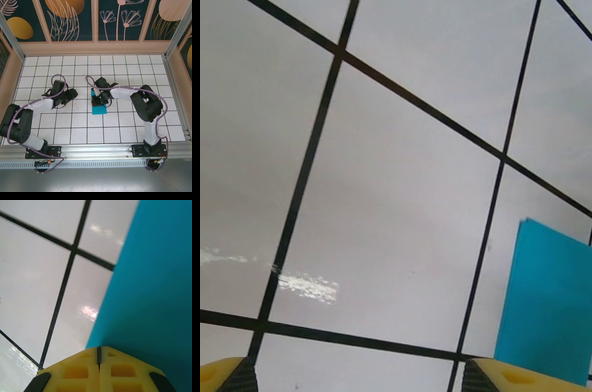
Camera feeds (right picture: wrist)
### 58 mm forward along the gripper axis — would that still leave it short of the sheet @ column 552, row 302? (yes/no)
yes

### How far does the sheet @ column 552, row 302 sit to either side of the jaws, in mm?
Estimate: 113 mm to the right.

